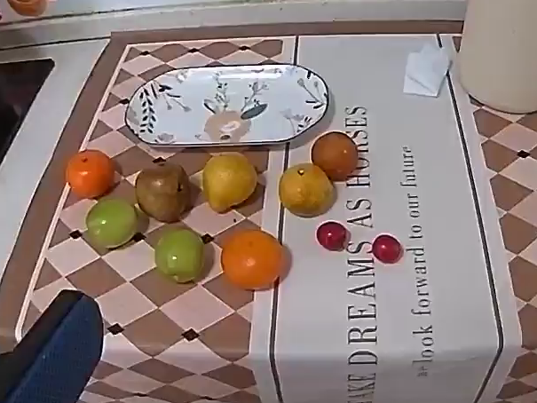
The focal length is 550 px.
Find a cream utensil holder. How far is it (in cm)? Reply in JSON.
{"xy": [522, 32], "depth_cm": 64.0}
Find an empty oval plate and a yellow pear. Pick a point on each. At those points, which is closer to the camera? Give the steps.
Empty oval plate: pixel (229, 106), depth ≈ 74.5 cm
Yellow pear: pixel (229, 181), depth ≈ 59.9 cm
Compare the depths: 59.9 < 74.5
Answer: yellow pear
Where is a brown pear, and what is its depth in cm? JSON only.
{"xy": [162, 192], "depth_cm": 59.0}
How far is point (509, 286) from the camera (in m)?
0.542
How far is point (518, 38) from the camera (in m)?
0.648
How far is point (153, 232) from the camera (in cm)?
60.6
